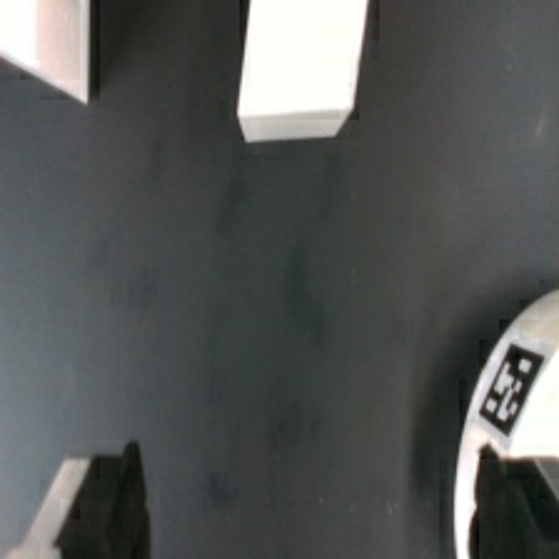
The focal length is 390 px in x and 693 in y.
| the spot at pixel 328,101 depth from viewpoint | 122 millimeters |
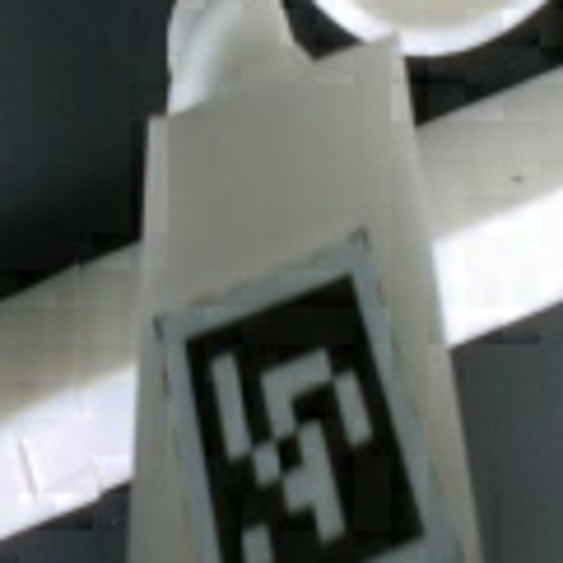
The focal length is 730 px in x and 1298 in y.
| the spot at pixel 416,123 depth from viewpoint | 204 millimeters |
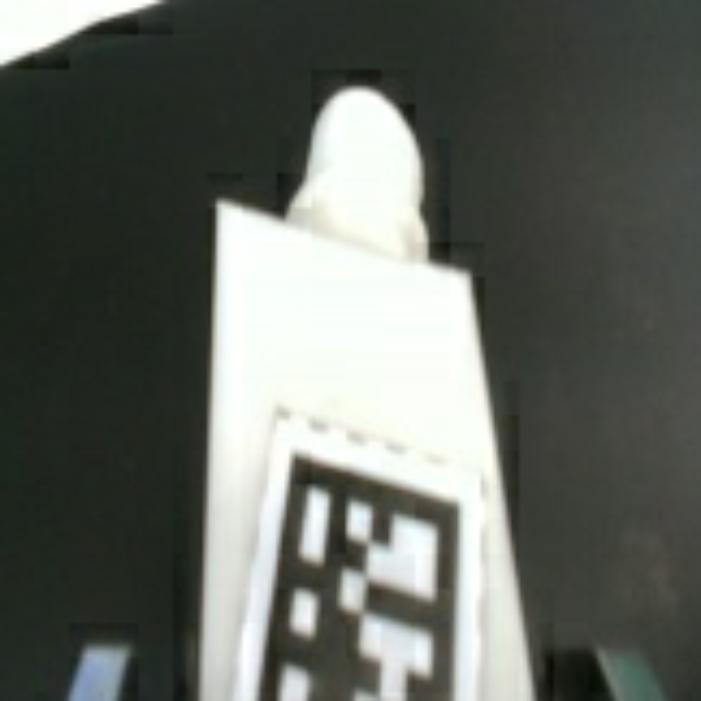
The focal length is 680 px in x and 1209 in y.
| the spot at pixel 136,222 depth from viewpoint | 204 millimeters |
